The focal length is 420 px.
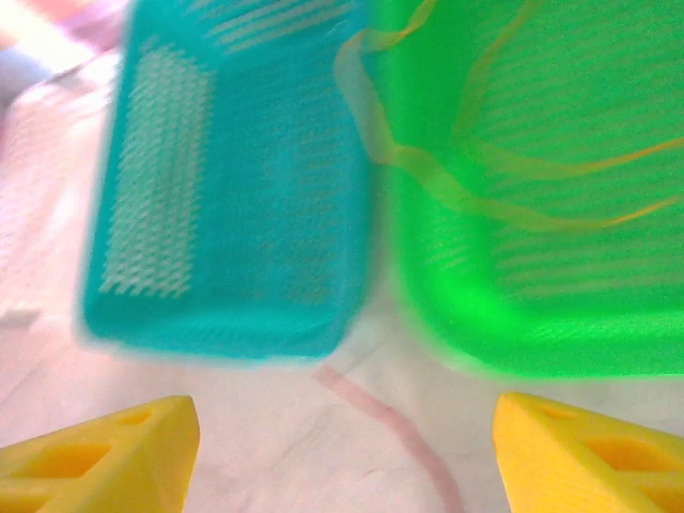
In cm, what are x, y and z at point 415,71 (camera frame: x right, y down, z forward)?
(5.1, -12.1, 27.0)

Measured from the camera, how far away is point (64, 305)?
1.782 feet

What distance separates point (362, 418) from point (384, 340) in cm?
6.3

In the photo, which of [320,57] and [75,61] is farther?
[75,61]

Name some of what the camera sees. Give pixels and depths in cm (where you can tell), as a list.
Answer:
- teal basket (235,193): 43.4 cm
- orange cables (454,190)
- red strand (394,428)

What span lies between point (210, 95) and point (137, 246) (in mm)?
190

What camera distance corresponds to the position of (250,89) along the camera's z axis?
45.2 cm

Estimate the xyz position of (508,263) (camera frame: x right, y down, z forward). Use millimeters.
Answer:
(121, 4, 297)

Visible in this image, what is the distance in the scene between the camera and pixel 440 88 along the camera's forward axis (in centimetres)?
29.5

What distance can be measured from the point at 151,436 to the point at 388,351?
269 millimetres

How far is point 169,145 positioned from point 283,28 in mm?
167

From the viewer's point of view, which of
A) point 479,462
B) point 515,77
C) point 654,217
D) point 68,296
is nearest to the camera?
point 654,217

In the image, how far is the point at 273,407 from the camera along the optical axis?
0.370 m

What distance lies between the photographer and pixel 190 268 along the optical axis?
428mm

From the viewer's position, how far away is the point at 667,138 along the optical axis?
0.266 meters

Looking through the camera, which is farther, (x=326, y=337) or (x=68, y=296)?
(x=68, y=296)

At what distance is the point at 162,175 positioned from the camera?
41.3cm

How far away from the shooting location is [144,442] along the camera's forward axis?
72 mm
